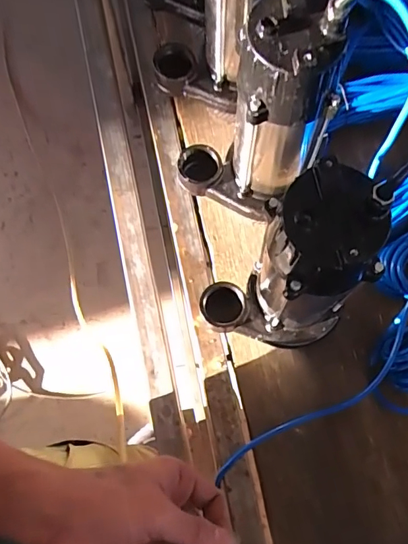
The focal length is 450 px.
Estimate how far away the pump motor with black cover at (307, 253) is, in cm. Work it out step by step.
Edges: (360, 171), (227, 333)
Actual size ≈ 20.4 cm
Apparent size = √((360 − 227)² + (333 − 171)²) = 210 px
Depth = focal length × actual size / apparent size = 450 × 20.4 / 210 = 43.7 cm
